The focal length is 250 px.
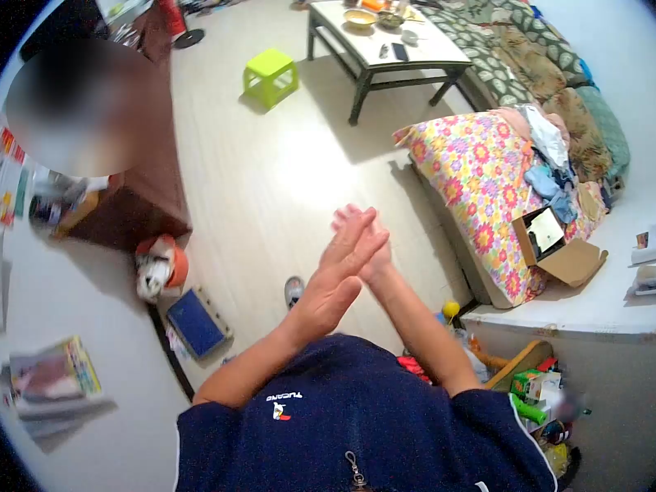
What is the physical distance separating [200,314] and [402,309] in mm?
1240

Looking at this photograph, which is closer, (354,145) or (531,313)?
(531,313)

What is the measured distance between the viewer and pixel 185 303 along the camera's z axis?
126.6 cm

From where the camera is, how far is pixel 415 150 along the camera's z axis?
127.6 centimetres

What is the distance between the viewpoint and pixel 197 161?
1.41m

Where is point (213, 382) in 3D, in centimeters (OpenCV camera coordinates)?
(-15.7, 18.1, 27.6)

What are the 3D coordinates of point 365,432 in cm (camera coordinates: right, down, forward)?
(4.1, 22.2, 23.7)

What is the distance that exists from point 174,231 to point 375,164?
50.75 inches

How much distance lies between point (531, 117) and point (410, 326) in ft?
6.56

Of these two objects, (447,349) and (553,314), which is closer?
(447,349)

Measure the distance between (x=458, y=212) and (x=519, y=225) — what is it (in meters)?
0.36

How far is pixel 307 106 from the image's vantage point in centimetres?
155.9

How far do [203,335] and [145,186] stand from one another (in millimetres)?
932

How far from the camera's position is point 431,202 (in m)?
1.49

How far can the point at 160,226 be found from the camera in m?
1.13

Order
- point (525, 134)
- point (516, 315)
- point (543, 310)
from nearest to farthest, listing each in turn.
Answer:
1. point (543, 310)
2. point (516, 315)
3. point (525, 134)

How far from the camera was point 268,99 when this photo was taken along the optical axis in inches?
57.06

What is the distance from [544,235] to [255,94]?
199.6cm

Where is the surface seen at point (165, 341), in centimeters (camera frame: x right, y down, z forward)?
(-101.5, 57.2, 123.0)

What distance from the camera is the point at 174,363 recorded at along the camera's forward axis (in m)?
1.23

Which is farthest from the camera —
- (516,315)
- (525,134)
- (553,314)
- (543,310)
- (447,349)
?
(525,134)

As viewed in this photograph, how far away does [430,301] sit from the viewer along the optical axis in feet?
4.79

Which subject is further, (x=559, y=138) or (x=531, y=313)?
(x=559, y=138)
